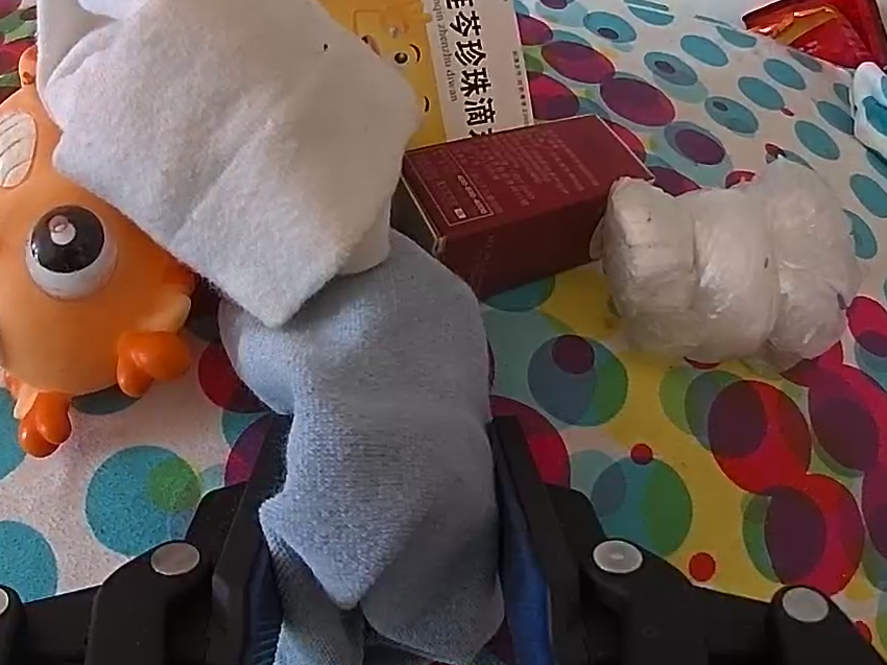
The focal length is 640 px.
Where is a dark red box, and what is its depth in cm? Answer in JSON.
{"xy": [509, 209], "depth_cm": 13.8}
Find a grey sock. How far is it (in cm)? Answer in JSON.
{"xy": [382, 515], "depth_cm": 8.6}
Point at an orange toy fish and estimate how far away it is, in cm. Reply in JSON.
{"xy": [69, 298], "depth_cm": 10.3}
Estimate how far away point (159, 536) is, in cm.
11.4
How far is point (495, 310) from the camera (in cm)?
15.5
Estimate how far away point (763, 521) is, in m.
0.122
